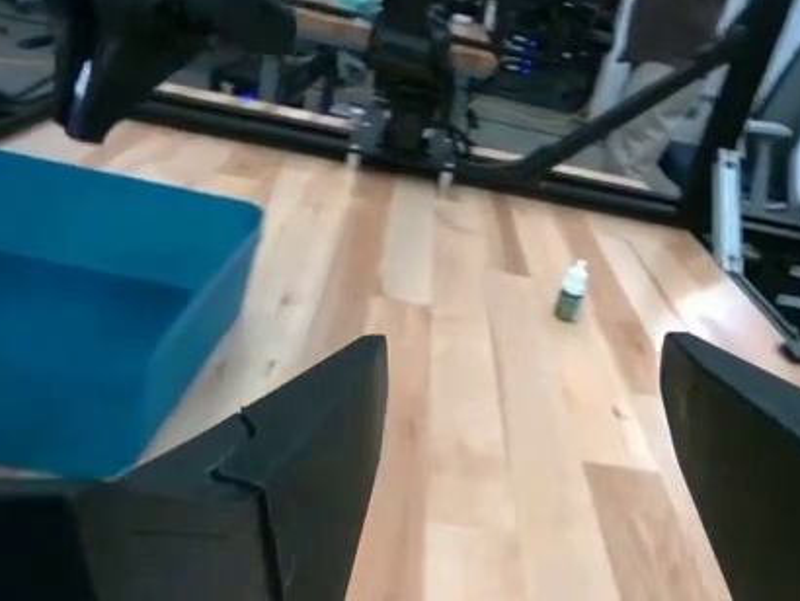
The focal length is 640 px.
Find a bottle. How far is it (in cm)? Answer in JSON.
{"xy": [570, 299], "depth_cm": 49.6}
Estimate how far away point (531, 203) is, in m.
0.739
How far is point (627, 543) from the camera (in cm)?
30.9
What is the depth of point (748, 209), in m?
0.841
